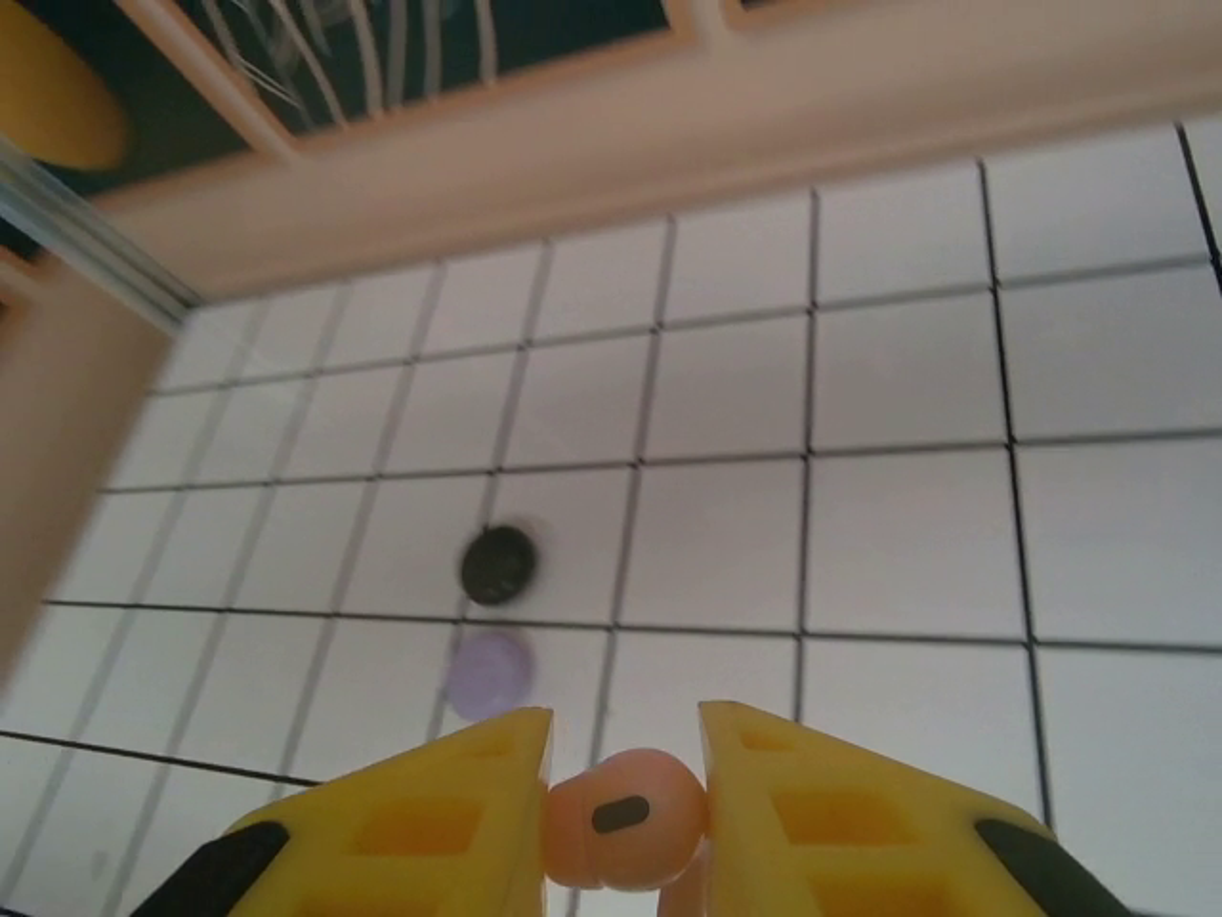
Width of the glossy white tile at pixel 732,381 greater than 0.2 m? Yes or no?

No

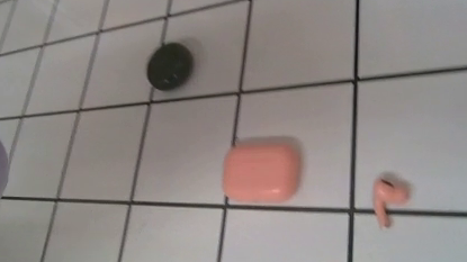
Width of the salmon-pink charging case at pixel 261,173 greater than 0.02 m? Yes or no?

Yes

